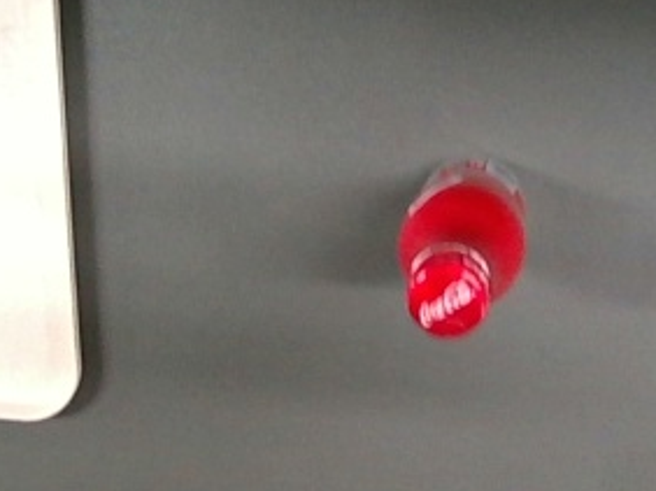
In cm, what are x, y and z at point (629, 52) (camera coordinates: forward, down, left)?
(43.2, -9.5, -14.8)

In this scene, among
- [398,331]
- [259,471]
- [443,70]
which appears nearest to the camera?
[443,70]

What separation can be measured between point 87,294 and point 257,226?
0.106 metres

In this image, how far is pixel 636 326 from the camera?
1.509 ft

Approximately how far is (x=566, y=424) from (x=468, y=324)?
216mm

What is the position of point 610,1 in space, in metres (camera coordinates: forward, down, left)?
(0.429, -0.119, -0.137)

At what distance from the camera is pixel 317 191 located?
1.569ft

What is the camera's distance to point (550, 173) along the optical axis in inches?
17.80

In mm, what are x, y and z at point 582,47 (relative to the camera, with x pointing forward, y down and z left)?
(436, -97, -126)

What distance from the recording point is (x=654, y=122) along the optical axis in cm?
43.7

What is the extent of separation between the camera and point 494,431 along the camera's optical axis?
1.602 feet

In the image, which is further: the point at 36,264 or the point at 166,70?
the point at 36,264

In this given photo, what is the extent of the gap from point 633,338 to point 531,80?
14.6 centimetres

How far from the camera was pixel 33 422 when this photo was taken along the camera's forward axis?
21.32 inches

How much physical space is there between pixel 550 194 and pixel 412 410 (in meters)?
0.142

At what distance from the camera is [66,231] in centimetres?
50.7

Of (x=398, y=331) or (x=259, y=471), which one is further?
(x=259, y=471)

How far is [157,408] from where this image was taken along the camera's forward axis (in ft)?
1.719

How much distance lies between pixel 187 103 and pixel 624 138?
22.5 cm

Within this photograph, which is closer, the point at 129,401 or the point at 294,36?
the point at 294,36

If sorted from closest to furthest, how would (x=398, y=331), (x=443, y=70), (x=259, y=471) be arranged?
(x=443, y=70) < (x=398, y=331) < (x=259, y=471)

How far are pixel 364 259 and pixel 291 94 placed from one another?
93 mm

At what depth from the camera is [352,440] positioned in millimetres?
505
